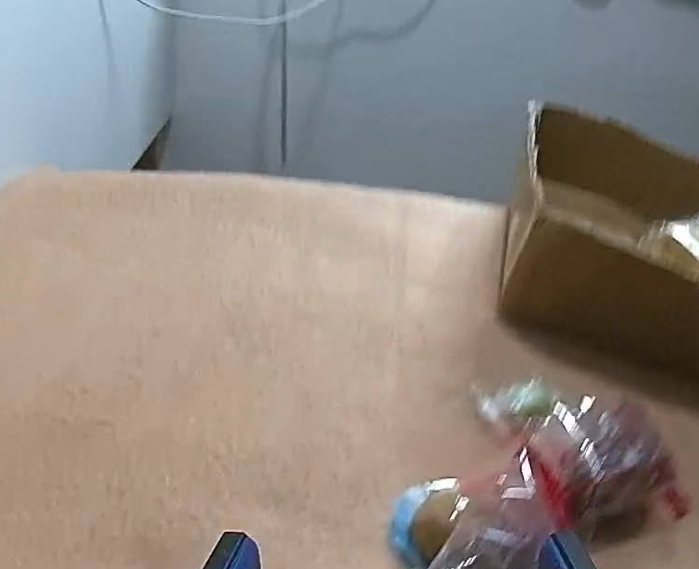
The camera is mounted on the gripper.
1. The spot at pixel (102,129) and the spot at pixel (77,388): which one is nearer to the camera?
Should be the spot at pixel (77,388).
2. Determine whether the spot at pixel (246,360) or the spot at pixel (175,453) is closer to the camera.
The spot at pixel (175,453) sits closer.
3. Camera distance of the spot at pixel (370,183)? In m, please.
It's about 0.791 m away.
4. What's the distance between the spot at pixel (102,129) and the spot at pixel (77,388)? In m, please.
That's roughly 0.383 m.
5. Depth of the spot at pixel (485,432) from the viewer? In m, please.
Somewhere near 0.215 m.
